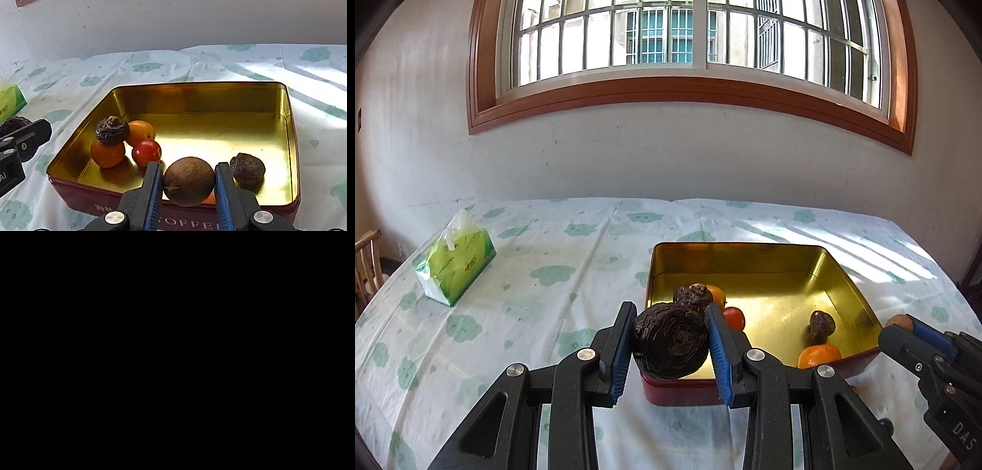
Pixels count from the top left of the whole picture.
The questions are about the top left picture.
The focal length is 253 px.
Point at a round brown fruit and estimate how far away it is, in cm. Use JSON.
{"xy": [189, 181], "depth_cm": 11.0}
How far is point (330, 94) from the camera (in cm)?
33.1
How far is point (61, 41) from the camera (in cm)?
82.9
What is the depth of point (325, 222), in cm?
17.7
